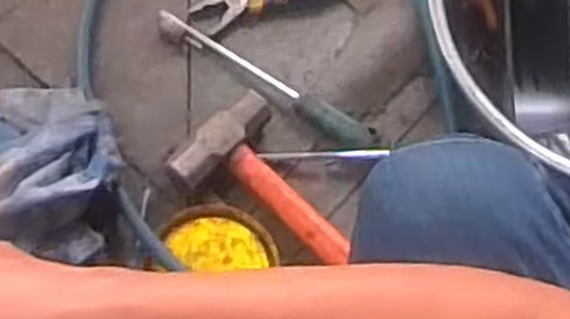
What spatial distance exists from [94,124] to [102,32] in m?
0.128

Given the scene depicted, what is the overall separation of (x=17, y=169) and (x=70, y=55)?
0.172 metres

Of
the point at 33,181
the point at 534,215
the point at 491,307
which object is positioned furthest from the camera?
the point at 33,181

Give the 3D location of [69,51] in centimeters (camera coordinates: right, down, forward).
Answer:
(-22.4, -11.2, 90.1)

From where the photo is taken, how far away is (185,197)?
2.810ft

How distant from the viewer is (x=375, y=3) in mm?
974

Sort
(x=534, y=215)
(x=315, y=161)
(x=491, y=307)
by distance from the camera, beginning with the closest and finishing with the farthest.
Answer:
(x=491, y=307) → (x=534, y=215) → (x=315, y=161)

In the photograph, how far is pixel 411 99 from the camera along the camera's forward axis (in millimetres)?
938

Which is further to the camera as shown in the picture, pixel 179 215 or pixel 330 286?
pixel 179 215

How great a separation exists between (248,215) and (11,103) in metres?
0.254

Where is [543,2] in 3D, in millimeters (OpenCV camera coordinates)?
(273, -166, 922)

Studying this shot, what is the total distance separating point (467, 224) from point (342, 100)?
43.7cm

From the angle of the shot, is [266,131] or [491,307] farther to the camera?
[266,131]

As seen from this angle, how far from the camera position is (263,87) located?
91.5 centimetres

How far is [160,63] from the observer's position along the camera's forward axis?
0.915 m

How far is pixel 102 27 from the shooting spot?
3.010 ft

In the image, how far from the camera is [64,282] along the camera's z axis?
1.390ft

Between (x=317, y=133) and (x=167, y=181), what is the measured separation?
159mm

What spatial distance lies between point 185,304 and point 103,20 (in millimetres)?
564

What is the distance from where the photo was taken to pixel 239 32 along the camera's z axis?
938mm

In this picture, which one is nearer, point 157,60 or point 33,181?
point 33,181

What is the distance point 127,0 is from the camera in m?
0.934

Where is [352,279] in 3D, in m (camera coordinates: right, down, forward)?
(0.032, 0.057, 0.426)
